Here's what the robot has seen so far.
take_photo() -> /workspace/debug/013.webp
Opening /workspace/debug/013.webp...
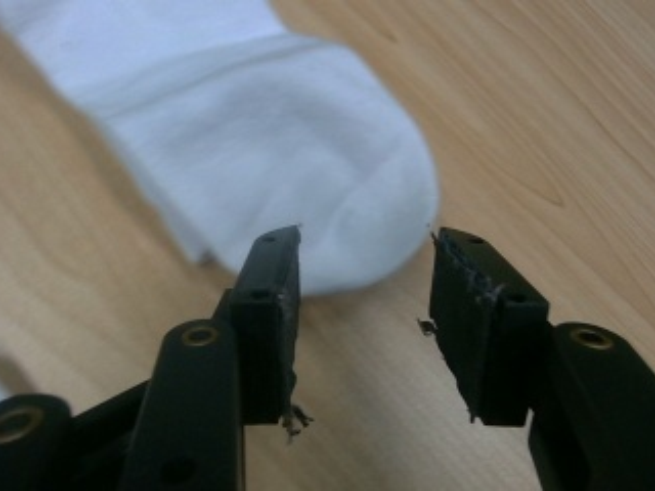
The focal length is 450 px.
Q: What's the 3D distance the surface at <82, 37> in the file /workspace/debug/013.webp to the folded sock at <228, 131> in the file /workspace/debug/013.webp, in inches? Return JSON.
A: {"estimate_in": 2.6}
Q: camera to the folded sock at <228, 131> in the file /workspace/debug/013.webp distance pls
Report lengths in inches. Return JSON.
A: {"estimate_in": 5.7}
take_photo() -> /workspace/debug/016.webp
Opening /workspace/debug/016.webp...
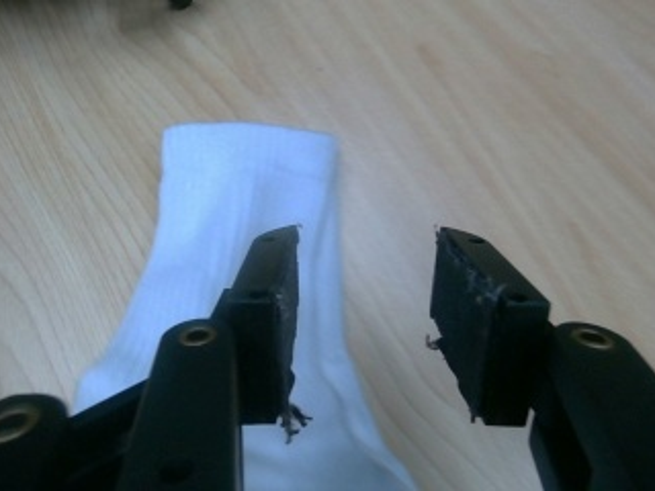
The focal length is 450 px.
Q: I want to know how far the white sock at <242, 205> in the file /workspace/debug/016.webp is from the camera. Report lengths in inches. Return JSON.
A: {"estimate_in": 7.3}
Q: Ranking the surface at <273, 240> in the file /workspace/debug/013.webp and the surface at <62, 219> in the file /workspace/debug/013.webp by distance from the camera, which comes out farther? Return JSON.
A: {"estimate": "surface at <62, 219> in the file /workspace/debug/013.webp"}
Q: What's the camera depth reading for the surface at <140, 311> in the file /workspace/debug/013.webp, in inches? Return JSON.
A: {"estimate_in": 5.3}
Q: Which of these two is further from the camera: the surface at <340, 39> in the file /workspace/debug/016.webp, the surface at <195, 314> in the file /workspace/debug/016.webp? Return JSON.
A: {"estimate": "surface at <340, 39> in the file /workspace/debug/016.webp"}
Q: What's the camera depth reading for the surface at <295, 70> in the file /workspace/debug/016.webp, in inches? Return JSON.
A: {"estimate_in": 8.7}
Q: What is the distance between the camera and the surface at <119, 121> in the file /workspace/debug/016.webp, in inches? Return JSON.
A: {"estimate_in": 7.8}
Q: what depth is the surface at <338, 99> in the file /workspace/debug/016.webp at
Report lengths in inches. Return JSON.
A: {"estimate_in": 8.5}
